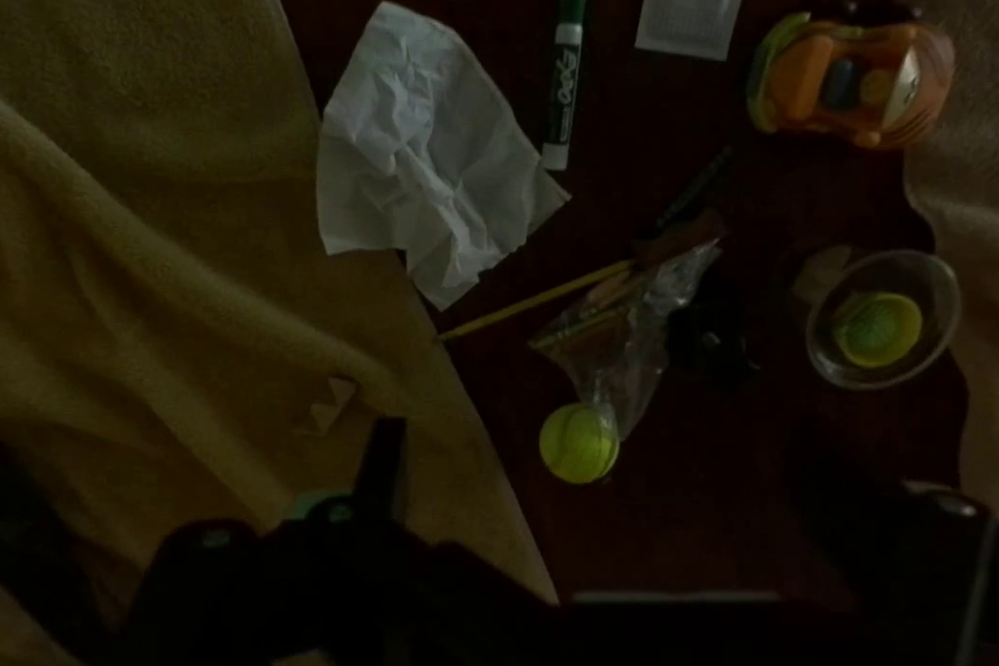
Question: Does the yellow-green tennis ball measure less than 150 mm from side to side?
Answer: yes

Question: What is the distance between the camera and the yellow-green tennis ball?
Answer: about 537 mm

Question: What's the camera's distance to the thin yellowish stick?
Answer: about 544 mm

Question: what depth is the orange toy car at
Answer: about 431 mm

